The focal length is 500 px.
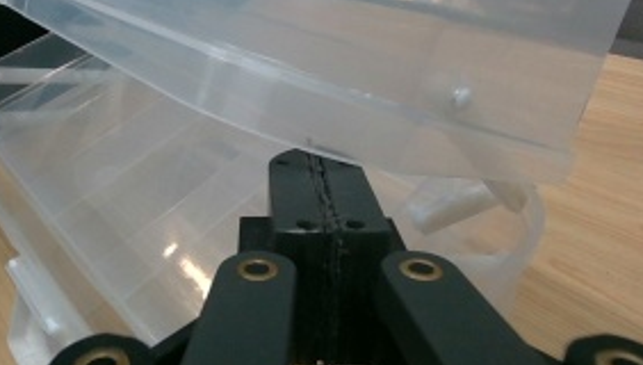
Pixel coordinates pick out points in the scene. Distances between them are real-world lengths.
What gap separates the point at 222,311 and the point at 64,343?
0.186m

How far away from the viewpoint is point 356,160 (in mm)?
113

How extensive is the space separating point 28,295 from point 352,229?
0.208 metres

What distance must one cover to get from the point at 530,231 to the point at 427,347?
0.554 ft

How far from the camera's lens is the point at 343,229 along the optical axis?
0.273ft

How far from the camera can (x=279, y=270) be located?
2.88 inches

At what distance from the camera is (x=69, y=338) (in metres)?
0.210

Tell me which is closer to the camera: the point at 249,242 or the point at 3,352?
the point at 249,242

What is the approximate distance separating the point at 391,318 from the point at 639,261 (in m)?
0.297

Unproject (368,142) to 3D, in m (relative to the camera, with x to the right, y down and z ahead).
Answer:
(0.010, -0.009, 0.112)

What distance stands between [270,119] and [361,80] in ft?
0.081

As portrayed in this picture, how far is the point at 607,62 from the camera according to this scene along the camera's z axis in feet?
1.476

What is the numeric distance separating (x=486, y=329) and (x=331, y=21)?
0.070 m

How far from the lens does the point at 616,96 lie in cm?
41.8

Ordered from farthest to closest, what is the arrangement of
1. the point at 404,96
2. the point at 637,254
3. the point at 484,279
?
the point at 637,254 > the point at 484,279 > the point at 404,96

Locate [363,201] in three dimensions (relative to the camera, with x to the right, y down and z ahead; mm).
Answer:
(7, 3, 93)

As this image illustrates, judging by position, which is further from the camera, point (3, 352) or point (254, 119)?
point (3, 352)

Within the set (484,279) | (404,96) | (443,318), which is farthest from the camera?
(484,279)

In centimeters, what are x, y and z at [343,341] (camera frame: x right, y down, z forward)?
(0.3, 2.7, 8.6)

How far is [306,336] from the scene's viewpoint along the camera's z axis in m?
0.085

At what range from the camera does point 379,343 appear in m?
0.081

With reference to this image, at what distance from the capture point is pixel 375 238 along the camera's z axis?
0.275 feet

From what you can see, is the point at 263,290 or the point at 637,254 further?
the point at 637,254
